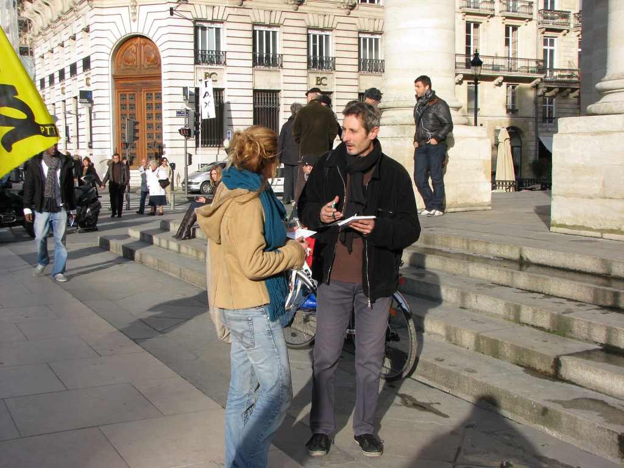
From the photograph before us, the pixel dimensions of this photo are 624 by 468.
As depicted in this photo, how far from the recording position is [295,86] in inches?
1405

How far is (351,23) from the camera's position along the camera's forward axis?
37.1 m

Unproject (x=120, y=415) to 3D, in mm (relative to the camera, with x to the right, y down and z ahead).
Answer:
(-1228, 1166, 4395)

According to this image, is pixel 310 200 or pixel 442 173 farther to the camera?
pixel 442 173

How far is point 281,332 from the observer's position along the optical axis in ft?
11.2

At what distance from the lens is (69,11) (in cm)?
3809

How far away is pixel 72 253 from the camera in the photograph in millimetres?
12289

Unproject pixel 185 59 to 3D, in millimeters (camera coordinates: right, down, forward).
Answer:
(-6164, -8510, 33312)

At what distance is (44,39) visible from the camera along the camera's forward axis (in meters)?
45.2

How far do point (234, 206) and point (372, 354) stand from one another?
4.23ft

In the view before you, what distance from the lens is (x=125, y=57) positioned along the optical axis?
1359 inches

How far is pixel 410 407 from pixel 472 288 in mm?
1767

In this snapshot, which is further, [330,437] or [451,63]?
[451,63]

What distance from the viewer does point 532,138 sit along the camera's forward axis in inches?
1827

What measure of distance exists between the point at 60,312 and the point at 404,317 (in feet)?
13.7

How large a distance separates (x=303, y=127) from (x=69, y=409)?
6149 mm

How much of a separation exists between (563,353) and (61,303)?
223 inches

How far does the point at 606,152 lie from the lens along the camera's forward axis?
7070mm

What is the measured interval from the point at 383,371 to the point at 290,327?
3.84 feet

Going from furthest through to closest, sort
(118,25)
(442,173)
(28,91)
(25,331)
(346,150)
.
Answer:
(118,25) > (442,173) > (25,331) > (346,150) > (28,91)

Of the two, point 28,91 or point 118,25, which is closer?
point 28,91

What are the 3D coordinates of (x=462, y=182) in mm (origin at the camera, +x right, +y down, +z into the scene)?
(2229, -764, 10141)

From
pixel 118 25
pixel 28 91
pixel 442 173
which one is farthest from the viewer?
pixel 118 25
